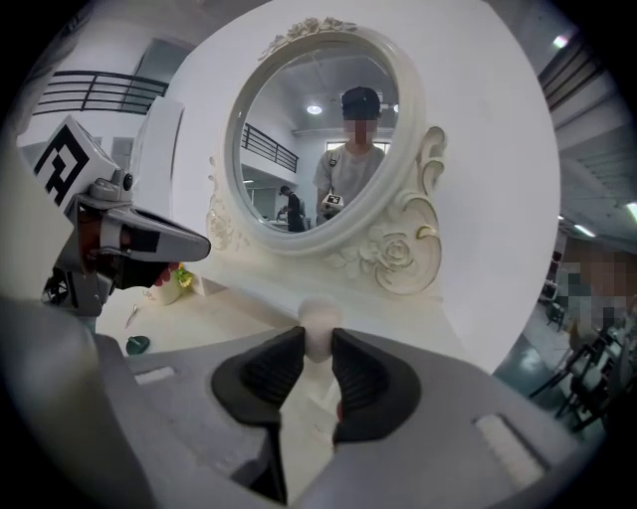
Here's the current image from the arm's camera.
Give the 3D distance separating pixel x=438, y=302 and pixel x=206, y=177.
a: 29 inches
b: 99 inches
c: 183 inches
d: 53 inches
a
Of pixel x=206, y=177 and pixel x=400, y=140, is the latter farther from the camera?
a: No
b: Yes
a
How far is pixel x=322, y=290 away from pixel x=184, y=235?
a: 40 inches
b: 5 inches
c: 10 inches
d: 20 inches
c
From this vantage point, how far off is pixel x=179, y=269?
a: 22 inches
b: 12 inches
b
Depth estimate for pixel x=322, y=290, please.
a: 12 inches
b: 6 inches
a
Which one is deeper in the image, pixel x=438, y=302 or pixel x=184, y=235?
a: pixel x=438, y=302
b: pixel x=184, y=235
a
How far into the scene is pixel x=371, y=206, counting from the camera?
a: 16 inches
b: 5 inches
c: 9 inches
c
